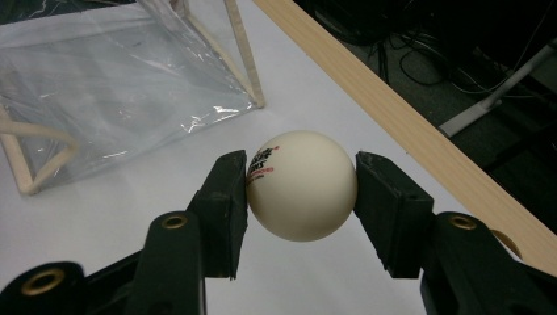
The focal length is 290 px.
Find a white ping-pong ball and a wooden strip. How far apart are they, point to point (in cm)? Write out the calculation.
White ping-pong ball: at (302, 181), depth ≈ 8.1 cm
Wooden strip: at (472, 187), depth ≈ 35.3 cm
Gap across the image ≈ 23.8 cm
Depth gap = 35.3 - 8.1 = 27.2 cm
Straight-line distance = √(gap across the image² + depth gap²) = √(23.8² + 27.2²) = 36.1 cm
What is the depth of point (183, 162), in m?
0.29
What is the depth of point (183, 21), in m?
0.41
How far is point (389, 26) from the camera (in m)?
1.52
